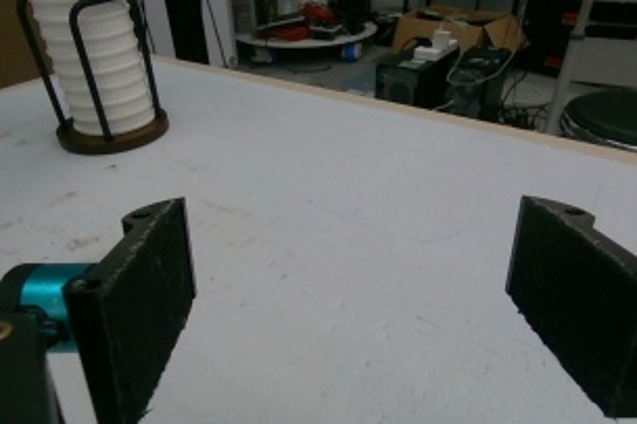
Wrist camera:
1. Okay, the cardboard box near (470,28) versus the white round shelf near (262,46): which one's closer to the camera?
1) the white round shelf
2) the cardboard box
2
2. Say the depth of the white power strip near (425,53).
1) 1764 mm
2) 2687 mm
1
